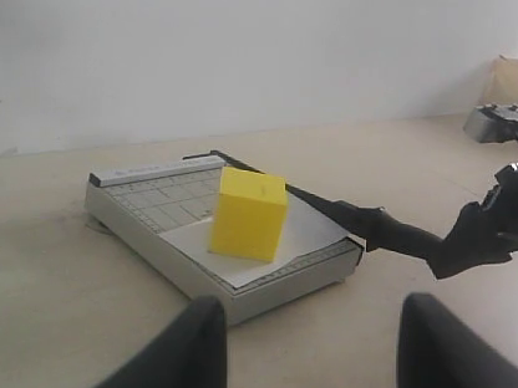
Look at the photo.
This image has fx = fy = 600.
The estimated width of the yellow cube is 61 mm.
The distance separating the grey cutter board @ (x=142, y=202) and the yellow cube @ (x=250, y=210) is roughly 131 mm.
